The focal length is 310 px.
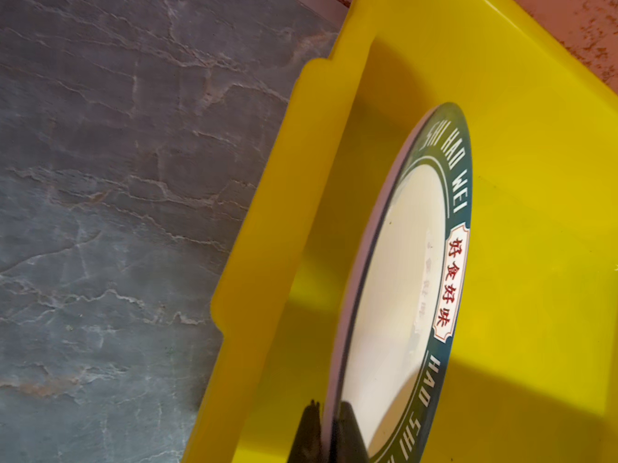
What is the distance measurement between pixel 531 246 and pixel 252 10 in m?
0.271

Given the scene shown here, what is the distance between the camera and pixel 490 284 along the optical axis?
0.235 m

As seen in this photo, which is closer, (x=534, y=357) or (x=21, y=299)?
(x=21, y=299)

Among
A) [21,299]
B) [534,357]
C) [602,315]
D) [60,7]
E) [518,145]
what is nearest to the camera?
[21,299]

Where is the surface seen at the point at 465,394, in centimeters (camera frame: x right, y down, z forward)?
(11.6, 11.3, 21.9)

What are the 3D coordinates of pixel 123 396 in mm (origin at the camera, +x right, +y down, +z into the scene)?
(-95, 79, 163)

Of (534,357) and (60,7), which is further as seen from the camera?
(534,357)

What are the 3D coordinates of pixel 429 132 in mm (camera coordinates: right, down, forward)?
(47, -36, 120)

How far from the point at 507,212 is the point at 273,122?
19.7cm

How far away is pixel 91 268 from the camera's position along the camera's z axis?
0.545 ft

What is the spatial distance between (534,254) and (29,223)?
0.341 m

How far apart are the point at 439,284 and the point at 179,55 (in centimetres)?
20.1

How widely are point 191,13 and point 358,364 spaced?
21.0cm

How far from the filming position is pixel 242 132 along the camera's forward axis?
0.651ft

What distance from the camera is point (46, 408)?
15.3cm

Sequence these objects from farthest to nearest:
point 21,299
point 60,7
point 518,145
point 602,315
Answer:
point 602,315, point 518,145, point 60,7, point 21,299

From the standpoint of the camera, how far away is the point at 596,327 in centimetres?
26.7

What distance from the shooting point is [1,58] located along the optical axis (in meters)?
0.167

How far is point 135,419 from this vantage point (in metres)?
0.163

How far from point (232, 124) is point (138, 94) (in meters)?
0.052

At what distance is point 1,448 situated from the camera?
0.482 feet

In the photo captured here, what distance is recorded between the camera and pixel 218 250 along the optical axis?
0.185 meters

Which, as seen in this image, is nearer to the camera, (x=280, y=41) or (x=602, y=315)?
(x=280, y=41)
